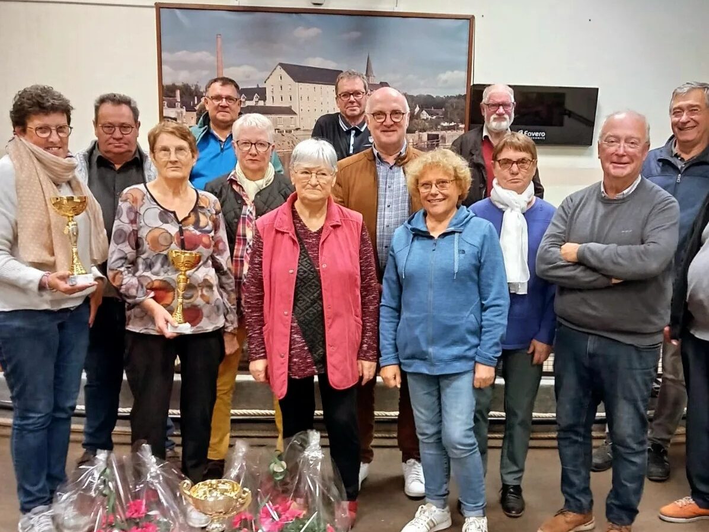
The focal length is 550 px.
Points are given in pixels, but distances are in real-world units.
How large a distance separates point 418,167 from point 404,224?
0.22 metres

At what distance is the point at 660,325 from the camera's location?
187 cm

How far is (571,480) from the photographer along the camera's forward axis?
82.4 inches

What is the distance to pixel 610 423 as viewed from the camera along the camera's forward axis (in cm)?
196

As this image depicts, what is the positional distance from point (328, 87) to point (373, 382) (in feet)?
8.09

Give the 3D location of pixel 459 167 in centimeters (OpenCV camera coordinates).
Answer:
(37, -35, 194)

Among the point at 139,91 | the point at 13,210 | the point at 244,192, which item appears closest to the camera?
the point at 13,210

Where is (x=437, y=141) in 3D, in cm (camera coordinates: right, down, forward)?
(63, -94, 416)

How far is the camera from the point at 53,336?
1.93 meters

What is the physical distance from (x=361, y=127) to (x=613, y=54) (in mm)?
2412

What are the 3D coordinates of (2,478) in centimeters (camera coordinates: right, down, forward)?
(-165, 100, 257)

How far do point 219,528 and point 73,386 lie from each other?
80 centimetres

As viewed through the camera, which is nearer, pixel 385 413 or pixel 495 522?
pixel 495 522

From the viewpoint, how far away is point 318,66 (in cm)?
396

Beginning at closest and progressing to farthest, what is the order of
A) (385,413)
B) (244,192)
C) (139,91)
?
(244,192)
(385,413)
(139,91)

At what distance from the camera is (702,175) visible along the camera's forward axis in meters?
2.37

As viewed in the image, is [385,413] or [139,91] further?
[139,91]

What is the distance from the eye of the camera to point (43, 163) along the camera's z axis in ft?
6.16

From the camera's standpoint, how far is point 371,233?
228 centimetres

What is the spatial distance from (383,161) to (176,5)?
2.48 m

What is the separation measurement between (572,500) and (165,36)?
3.78m

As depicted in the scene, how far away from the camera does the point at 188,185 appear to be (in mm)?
2021

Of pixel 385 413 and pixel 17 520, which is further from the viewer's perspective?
pixel 385 413
